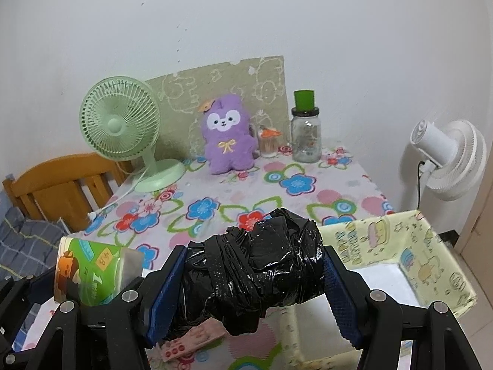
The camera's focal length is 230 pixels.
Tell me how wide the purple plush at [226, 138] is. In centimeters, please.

12.7 centimeters

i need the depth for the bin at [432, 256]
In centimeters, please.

20.6 centimeters

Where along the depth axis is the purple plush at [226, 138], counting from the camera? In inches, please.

23.0 inches

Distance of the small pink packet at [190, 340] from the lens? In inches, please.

9.3 inches

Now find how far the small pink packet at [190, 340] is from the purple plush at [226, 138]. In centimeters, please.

47.4 centimeters

